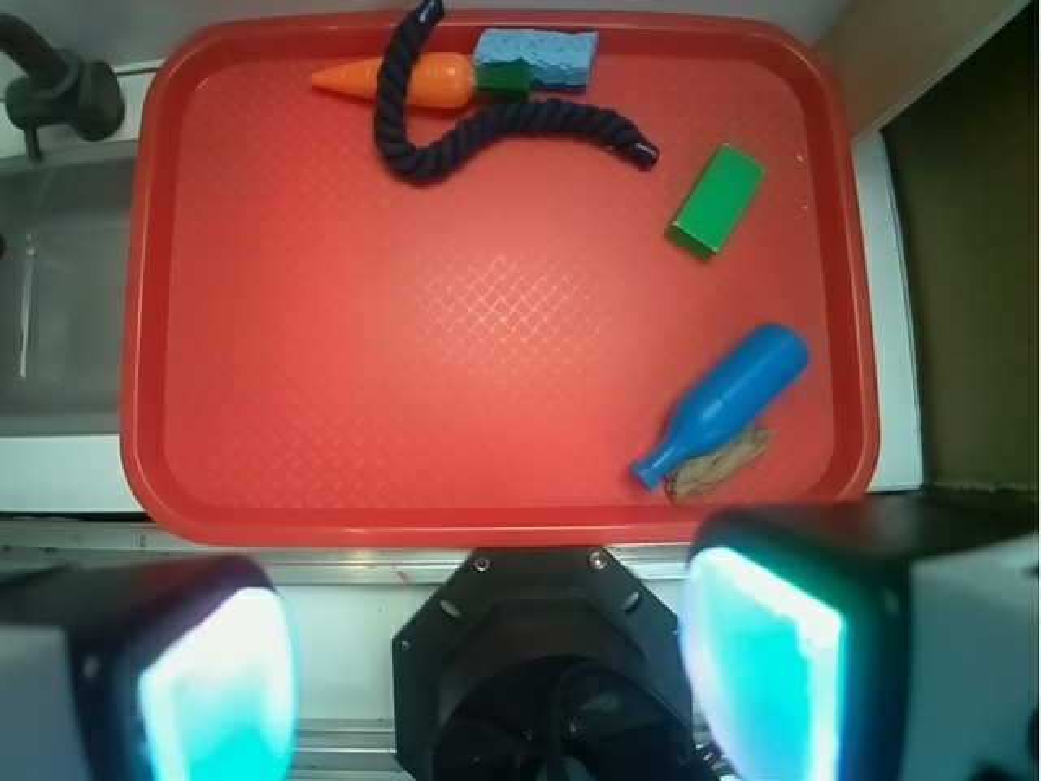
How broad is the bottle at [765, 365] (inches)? 1.2 inches
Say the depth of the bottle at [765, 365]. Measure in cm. 27.3 centimeters
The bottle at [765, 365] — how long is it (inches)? 4.4 inches
